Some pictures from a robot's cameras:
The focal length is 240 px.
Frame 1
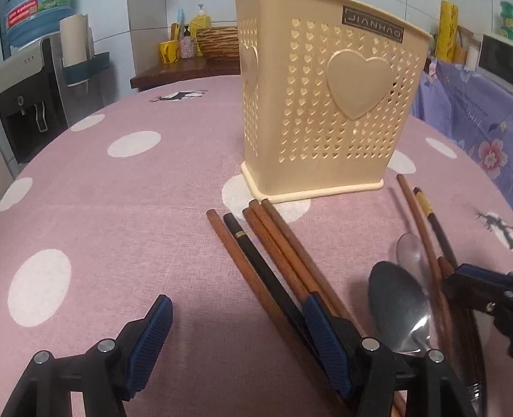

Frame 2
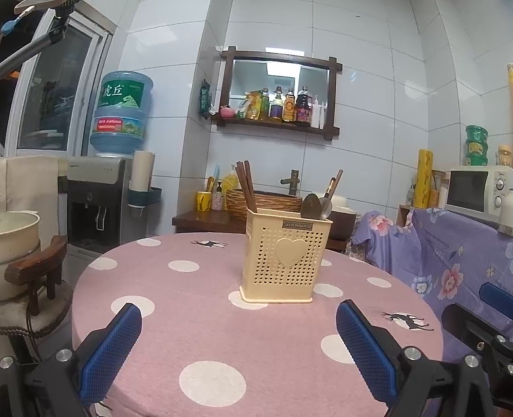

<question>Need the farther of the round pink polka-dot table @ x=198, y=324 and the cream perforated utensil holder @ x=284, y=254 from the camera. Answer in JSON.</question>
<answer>{"estimate": "cream perforated utensil holder"}</answer>
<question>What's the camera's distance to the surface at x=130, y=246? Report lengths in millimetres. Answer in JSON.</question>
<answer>{"estimate_mm": 576}</answer>
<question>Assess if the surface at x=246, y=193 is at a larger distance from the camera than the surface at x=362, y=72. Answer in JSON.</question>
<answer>{"estimate": false}</answer>
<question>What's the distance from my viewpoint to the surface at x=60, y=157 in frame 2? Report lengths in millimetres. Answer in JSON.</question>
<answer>{"estimate_mm": 828}</answer>
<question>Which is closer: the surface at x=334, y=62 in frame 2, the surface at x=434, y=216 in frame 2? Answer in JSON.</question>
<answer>{"estimate": "surface at x=434, y=216 in frame 2"}</answer>
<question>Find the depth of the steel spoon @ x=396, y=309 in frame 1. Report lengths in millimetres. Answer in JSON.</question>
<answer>{"estimate_mm": 95}</answer>
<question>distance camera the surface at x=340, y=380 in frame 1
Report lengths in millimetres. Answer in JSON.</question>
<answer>{"estimate_mm": 62}</answer>
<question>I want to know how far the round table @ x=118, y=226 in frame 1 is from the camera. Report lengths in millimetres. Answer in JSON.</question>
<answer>{"estimate_mm": 165}</answer>
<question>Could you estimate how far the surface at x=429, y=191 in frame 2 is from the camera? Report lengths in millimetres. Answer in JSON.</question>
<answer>{"estimate_mm": 1185}</answer>
